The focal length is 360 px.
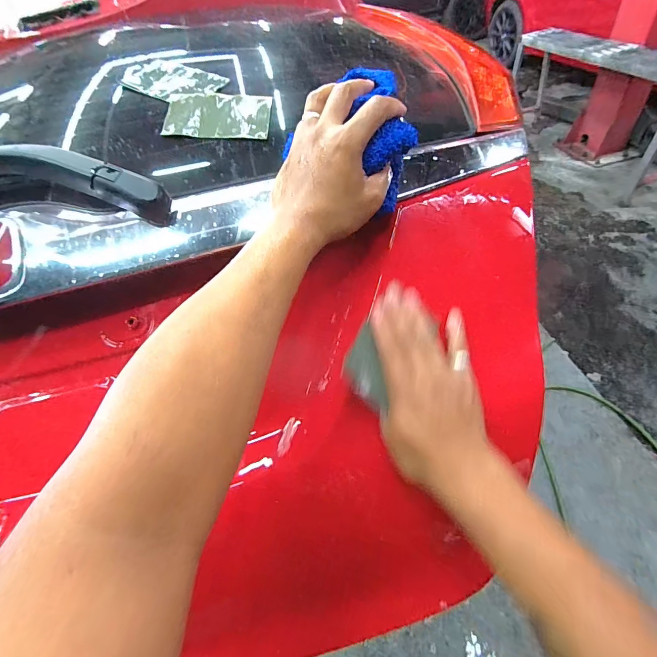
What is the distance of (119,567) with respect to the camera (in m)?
0.161

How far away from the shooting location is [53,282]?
1.106 ft

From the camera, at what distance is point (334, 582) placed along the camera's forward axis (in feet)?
1.382

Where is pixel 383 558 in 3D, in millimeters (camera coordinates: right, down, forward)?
(60, 253, 425)

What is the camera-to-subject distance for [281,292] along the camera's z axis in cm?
27.1

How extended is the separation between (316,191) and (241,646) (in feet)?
1.459

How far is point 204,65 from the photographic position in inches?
17.23

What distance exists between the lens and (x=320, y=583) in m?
0.417

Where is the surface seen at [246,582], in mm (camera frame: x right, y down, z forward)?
(-85, 258, 391)

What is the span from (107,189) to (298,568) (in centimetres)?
43.3

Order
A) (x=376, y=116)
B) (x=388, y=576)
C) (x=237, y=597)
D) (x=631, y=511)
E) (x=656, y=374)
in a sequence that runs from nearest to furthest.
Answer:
(x=376, y=116)
(x=237, y=597)
(x=388, y=576)
(x=631, y=511)
(x=656, y=374)

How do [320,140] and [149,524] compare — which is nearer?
[149,524]

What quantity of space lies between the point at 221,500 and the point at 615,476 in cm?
154.1

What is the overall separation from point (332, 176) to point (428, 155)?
0.535 feet

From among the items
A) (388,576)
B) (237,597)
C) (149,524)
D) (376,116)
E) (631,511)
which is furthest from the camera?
(631,511)

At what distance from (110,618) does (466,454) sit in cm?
26.8

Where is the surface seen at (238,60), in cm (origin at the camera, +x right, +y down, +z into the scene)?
(-11.7, -34.7, 44.2)

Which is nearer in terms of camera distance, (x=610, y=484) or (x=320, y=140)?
(x=320, y=140)

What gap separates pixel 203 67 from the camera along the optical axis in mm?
435

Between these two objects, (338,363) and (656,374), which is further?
(656,374)

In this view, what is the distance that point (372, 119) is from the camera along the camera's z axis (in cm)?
29.5

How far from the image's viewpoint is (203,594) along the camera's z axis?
36.7 cm

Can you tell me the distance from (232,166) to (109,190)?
121 mm
